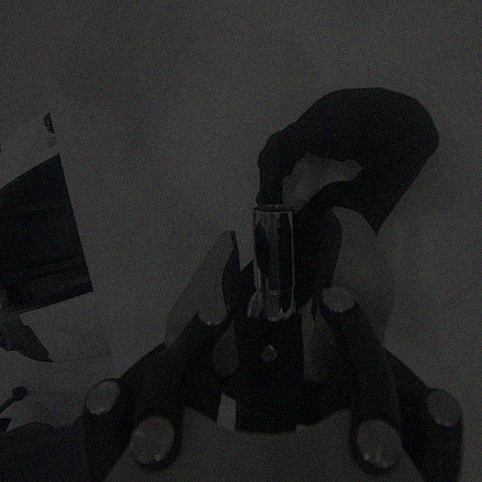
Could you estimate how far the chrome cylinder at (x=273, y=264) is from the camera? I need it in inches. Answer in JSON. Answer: {"answer_in": 4.2}
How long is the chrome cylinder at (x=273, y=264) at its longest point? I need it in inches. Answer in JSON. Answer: {"answer_in": 1.6}
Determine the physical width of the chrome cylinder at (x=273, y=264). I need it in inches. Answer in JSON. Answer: {"answer_in": 0.5}
